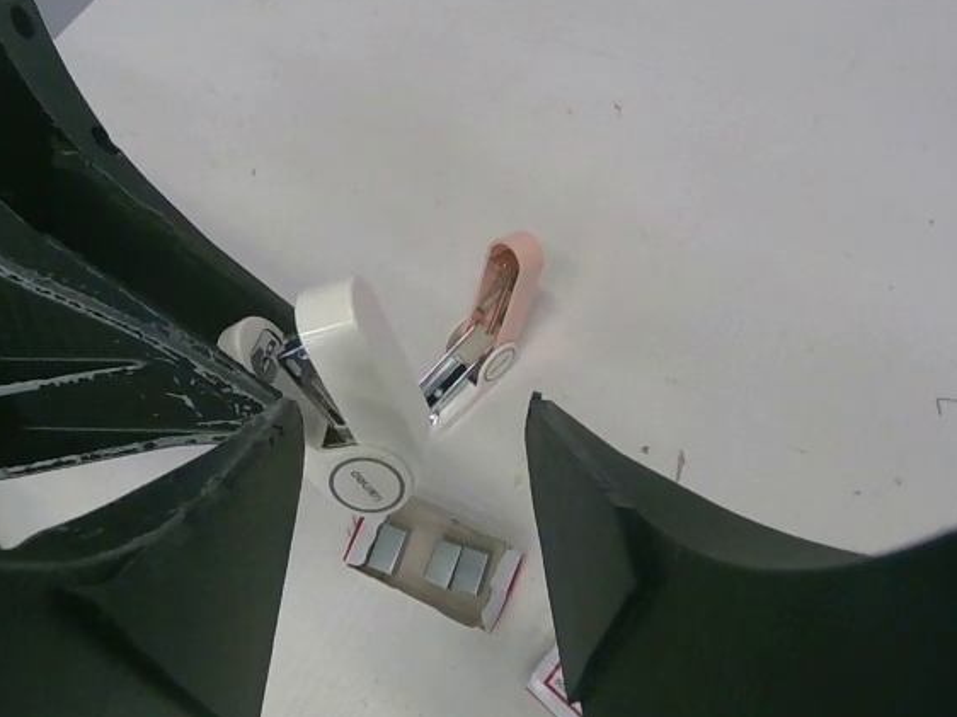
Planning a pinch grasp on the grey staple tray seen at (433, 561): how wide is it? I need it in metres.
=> Around 0.040 metres
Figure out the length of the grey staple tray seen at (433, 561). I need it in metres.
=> Around 0.073 metres
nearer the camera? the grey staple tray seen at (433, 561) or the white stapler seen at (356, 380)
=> The white stapler
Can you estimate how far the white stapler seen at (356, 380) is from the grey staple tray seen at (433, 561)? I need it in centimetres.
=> Around 16.5 centimetres
